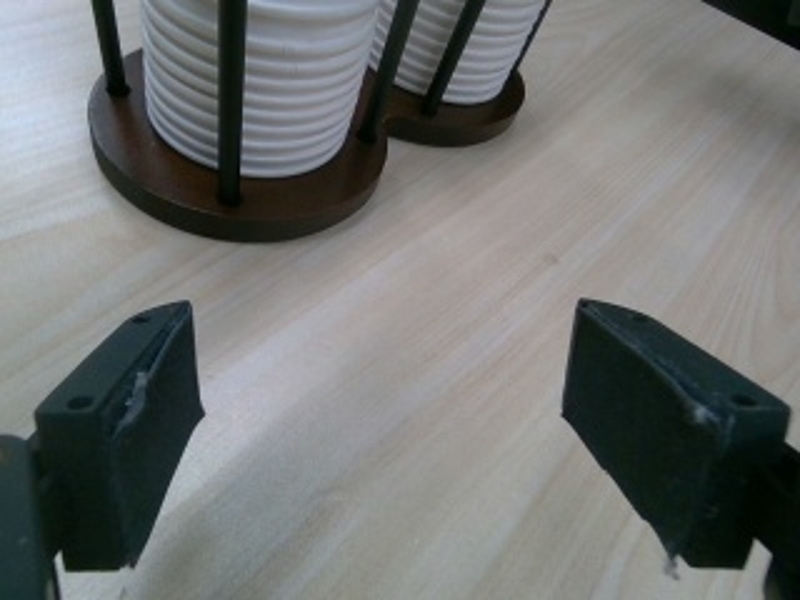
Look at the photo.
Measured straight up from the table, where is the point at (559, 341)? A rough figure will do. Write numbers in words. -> zero centimetres
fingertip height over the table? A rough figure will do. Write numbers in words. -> four centimetres
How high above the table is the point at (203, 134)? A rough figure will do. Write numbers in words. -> two centimetres
